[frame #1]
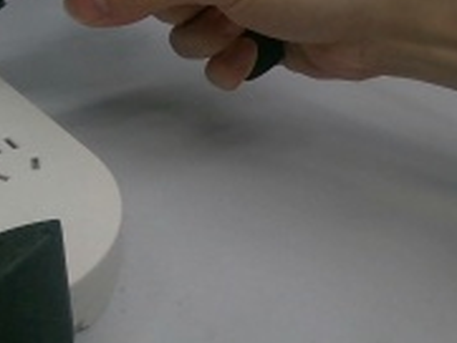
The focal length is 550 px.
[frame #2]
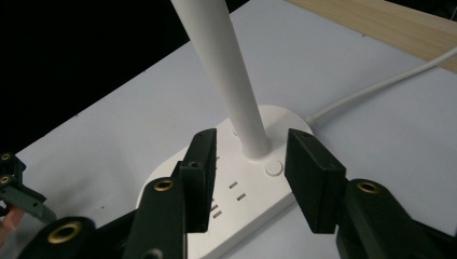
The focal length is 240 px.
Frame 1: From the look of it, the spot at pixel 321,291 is 217 mm from the camera.
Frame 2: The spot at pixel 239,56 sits 128 mm from the camera.
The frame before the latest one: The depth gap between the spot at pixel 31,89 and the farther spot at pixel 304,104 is 47 mm.
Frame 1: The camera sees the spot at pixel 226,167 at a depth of 271 mm.
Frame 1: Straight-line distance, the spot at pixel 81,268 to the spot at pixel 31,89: 157 mm.
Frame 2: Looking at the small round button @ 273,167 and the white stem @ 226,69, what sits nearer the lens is the white stem.
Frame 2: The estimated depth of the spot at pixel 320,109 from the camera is 254 mm.
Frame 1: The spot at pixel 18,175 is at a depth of 194 mm.
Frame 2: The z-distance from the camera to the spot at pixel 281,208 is 200 mm.
